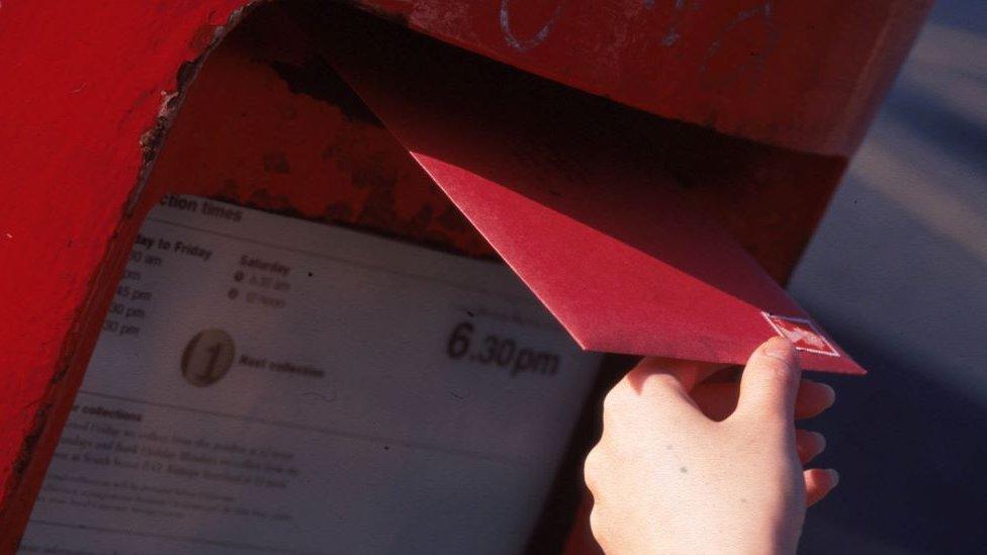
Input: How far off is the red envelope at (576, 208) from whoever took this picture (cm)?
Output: Approx. 57.9cm.
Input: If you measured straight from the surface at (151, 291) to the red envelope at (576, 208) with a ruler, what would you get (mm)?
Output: Approx. 169mm.
